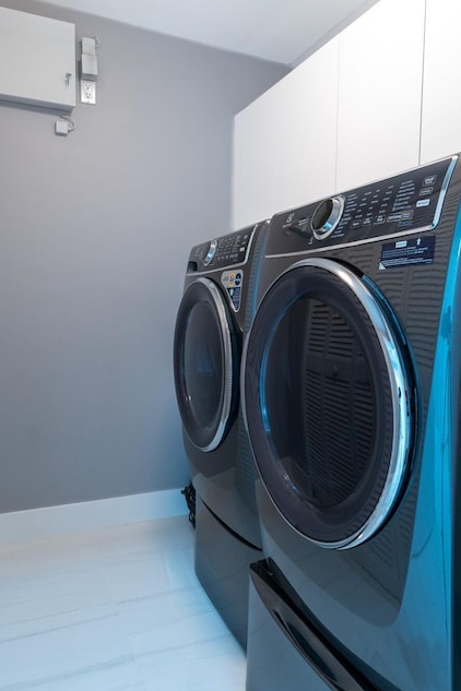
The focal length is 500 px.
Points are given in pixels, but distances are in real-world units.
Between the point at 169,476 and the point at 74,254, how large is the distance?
1.23m

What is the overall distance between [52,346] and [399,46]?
1.87 m

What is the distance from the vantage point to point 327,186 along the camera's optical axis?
1.84 meters

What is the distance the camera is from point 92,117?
2422 millimetres

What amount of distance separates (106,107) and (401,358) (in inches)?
86.7

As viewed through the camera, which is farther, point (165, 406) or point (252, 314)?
point (165, 406)

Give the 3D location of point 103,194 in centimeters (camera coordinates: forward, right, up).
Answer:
(247, -61, 73)

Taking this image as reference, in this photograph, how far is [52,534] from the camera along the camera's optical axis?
246 centimetres

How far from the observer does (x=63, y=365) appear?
2.46m

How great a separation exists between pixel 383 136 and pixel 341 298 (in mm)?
905

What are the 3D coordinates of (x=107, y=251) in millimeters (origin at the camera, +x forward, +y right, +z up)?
(2502, -599, 459)

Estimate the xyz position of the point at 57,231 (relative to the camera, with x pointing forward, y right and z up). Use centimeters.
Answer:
(241, -81, 53)

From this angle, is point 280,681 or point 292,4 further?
point 292,4

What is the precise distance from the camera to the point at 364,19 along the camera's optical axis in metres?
1.64

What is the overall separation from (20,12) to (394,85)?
165cm

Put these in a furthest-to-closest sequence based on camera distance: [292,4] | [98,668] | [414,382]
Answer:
[292,4] → [98,668] → [414,382]

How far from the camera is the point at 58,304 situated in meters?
2.43

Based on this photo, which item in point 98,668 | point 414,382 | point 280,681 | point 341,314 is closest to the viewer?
point 414,382

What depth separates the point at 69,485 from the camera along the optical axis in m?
2.50

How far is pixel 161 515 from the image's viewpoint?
2.67m

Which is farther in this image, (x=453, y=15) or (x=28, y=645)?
(x=28, y=645)

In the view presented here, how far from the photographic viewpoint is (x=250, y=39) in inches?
101

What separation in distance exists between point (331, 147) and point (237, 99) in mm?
1106
